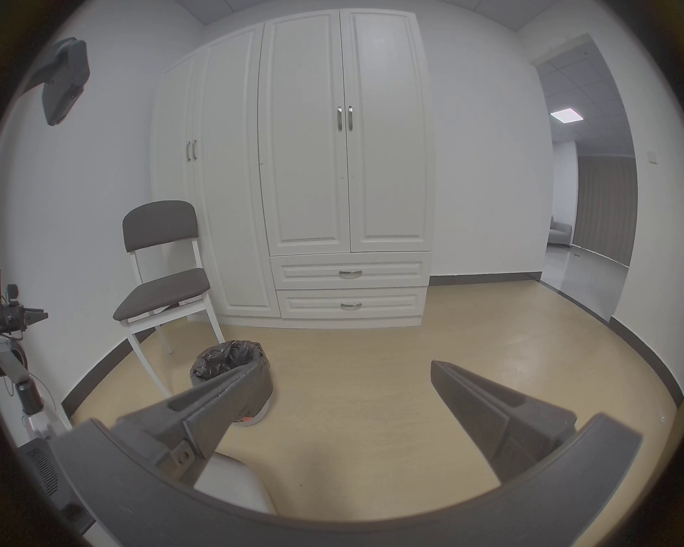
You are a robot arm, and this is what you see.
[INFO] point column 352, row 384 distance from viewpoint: 679 mm.
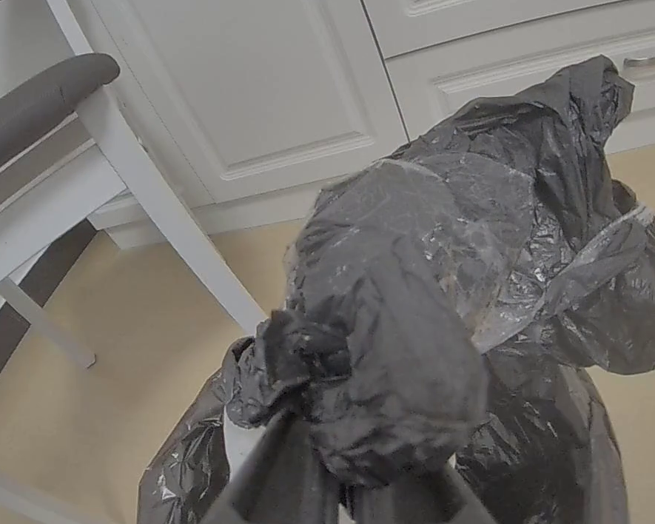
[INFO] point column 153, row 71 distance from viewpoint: 546 mm.
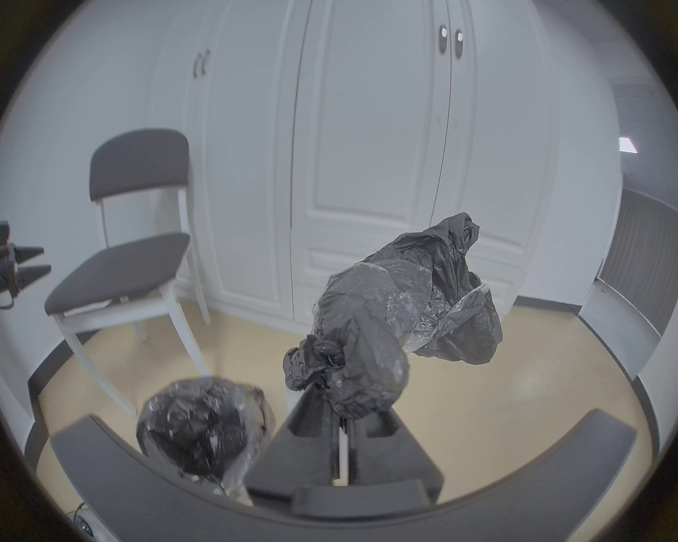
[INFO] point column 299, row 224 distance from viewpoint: 533 mm.
